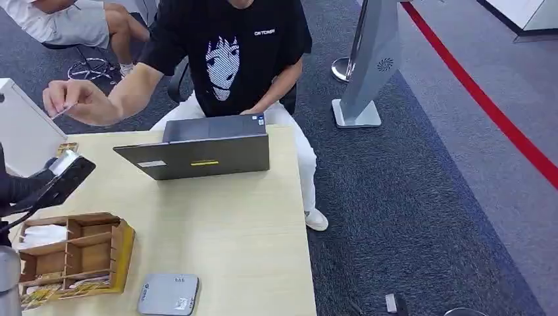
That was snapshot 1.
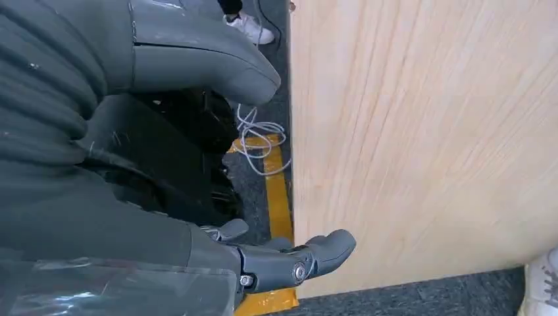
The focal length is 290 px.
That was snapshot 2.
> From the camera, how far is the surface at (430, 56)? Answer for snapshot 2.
Its depth is about 19.8 cm.
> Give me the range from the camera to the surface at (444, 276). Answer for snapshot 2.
About 64.8 cm.
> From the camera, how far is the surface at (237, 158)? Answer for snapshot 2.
It's about 84.9 cm away.
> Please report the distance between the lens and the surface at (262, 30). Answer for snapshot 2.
Roughly 111.0 cm.
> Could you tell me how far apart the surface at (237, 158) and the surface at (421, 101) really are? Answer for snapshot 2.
They're about 66.4 cm apart.
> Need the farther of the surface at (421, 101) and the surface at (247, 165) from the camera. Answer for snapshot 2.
I think the surface at (247, 165).
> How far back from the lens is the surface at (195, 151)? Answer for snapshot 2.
About 35.6 cm from the camera.
